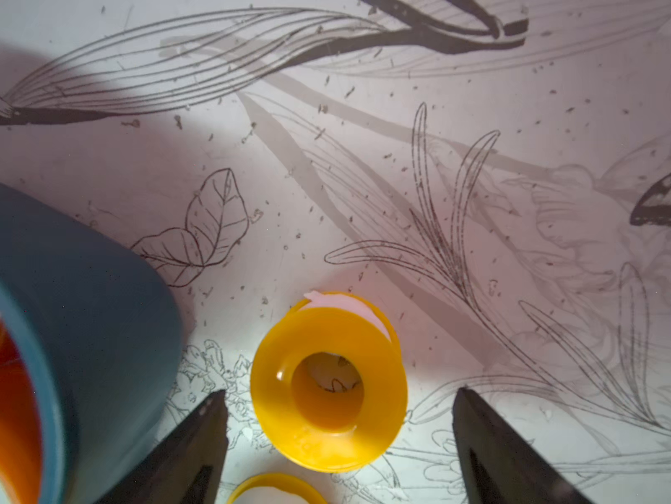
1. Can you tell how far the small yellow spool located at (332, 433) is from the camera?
10.3 cm.
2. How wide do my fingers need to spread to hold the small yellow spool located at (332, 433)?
5.6 cm.
